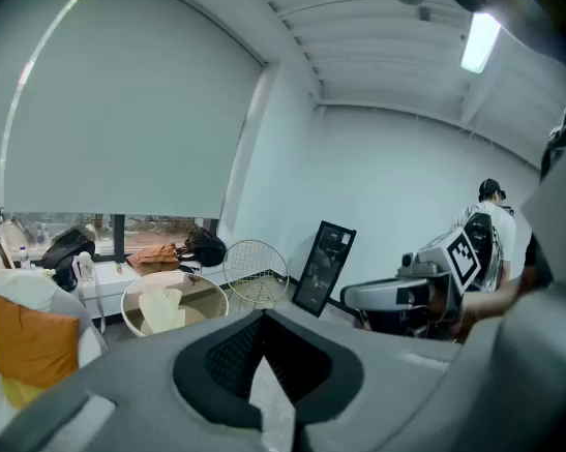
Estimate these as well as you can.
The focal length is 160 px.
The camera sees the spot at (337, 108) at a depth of 7 feet.
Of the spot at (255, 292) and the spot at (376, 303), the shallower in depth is the spot at (376, 303).
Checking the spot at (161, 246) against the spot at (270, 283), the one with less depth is the spot at (161, 246).
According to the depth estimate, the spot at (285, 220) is 7 feet from the camera.
